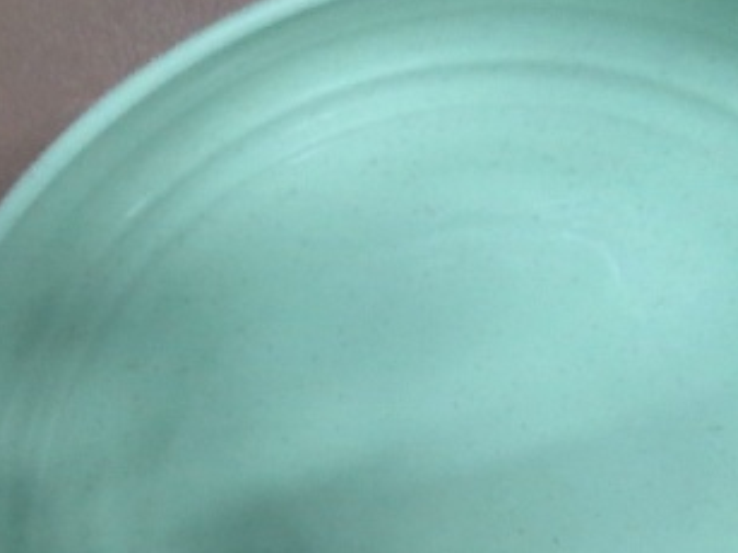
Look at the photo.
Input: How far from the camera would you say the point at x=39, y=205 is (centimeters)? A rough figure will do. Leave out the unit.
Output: 13
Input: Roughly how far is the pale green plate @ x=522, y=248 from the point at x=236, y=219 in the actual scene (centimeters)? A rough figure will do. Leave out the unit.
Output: 5
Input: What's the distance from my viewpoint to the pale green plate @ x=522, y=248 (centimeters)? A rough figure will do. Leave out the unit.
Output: 16
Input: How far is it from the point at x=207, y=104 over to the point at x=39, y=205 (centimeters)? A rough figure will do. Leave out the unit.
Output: 3
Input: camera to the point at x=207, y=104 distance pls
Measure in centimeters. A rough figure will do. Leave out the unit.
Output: 14
